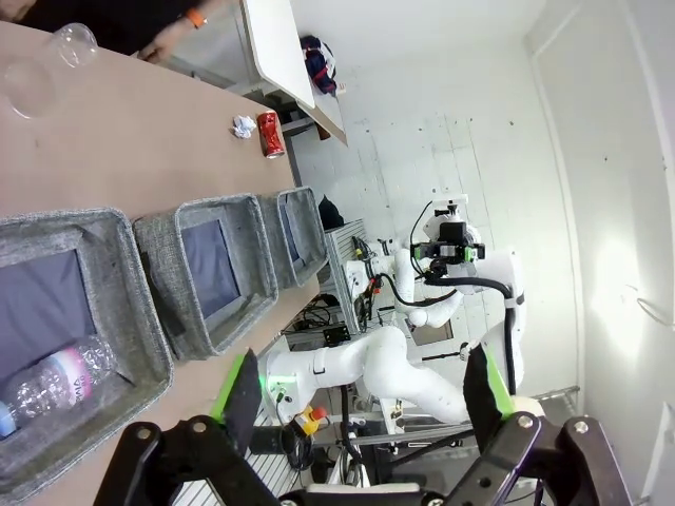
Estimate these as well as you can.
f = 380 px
depth margin the point at 502,198 over the point at 281,403 (feet) ... 8
farther one between the point at 197,213 and the bottle at 53,381 ... point at 197,213
distance camera to the point at 24,227 (feet) ... 1
deeper of the point at 324,189 and the point at 359,269 ... point at 324,189
range to the point at 655,207 (feet) ... 6
direct distance the point at 324,189–the point at 24,227 (feet) ... 12
